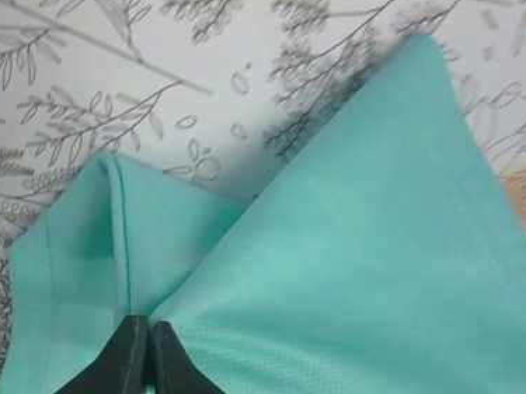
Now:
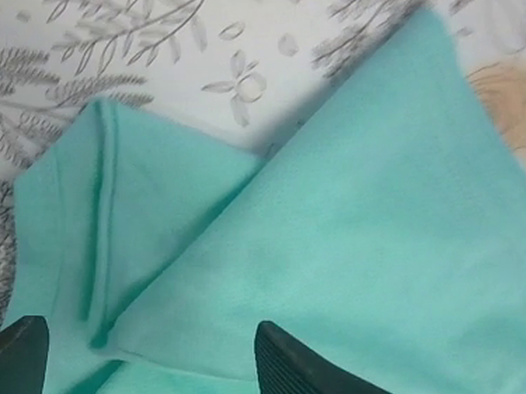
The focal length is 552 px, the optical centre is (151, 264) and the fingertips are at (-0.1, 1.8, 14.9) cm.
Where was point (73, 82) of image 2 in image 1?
[46, 172]
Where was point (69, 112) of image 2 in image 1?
[44, 198]
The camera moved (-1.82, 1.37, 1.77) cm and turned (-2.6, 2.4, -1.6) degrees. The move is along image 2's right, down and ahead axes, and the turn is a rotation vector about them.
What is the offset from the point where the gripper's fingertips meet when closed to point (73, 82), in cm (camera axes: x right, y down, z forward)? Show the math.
In image 1: (46, 172)
Lens distortion: small
Corrected for the turn = (46, 172) rotated by (2.6, -2.4, 1.6) degrees = (24, 142)
Shift in y = 142 - 82 = 60 px
Pixels from centre = 142 - 264 = -122 px
Depth = (focal length × move down - pixels from centre × move ahead) / shift = (552 × 1.37 - (-122) × 1.77) / 60 = (756.24 - (-215.94)) / 60 = 972.18 / 60 = 16.2 cm
Right of the camera = (x - centre x) × depth / focal length = (73 - 151) × 16.2 / 552 = -2.3 cm
Down from the camera = (y - centre y) × depth / focal length = (82 - 264) × 16.2 / 552 = -5.3 cm
From the fingertips = (right, down, depth) - fingertips = (-2.3, -5.3, 16.2) - (-0.1, 1.8, 14.9) = (-2.2, -7.1, 1.3) cm
Is that point where the fingertips would close? no
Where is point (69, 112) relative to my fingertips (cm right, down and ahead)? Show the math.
In image 1: (44, 198)
Lens distortion: small
Corrected for the turn = (44, 198) rotated by (2.6, -2.4, 1.6) degrees = (21, 168)
Shift in y = 168 - 112 = 56 px
Pixels from centre = 168 - 264 = -96 px
Depth = (focal length × move down - pixels from centre × move ahead) / shift = (552 × 1.37 - (-96) × 1.77) / 56 = (756.24 - (-169.92)) / 56 = 926.16 / 56 = 16.5 cm
Right of the camera = (x - centre x) × depth / focal length = (69 - 151) × 16.5 / 552 = -2.5 cm
Down from the camera = (y - centre y) × depth / focal length = (112 - 264) × 16.5 / 552 = -4.5 cm
From the fingertips = (right, down, depth) - fingertips = (-2.5, -4.5, 16.5) - (-0.1, 1.8, 14.9) = (-2.4, -6.3, 1.6) cm
Is that point where the fingertips would close? no
